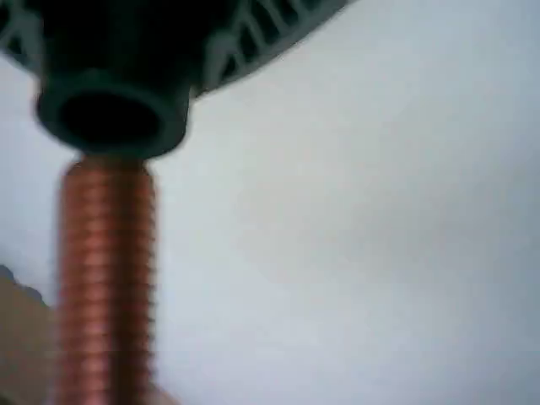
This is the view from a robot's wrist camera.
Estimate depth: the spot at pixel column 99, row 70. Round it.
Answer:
0.06 m
